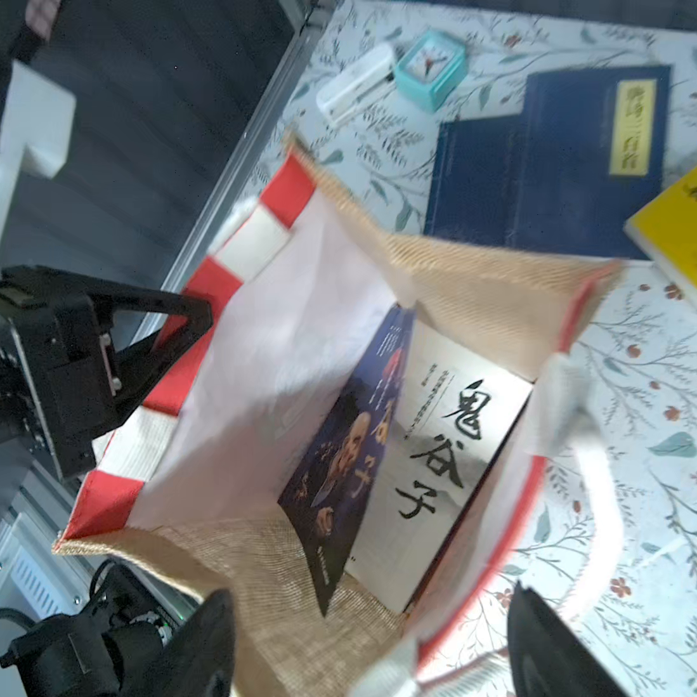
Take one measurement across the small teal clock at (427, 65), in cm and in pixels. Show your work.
Real span ≈ 7.1 cm
Opposite edges: (409, 50), (455, 87)
Span in pixels = sqrt((455 - 409)^2 + (87 - 50)^2) = 59 px
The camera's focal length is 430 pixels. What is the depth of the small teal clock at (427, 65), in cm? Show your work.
Depth = focal length * real span / span in pixels = 430 * 7.1 / 59 = 51.7 cm
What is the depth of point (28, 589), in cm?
54.1
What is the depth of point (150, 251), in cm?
57.4
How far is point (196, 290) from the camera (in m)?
0.235
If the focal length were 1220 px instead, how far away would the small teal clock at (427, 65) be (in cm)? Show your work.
Depth = focal length * real span / span in pixels = 1220 * 7.1 / 59 = 146.8 cm
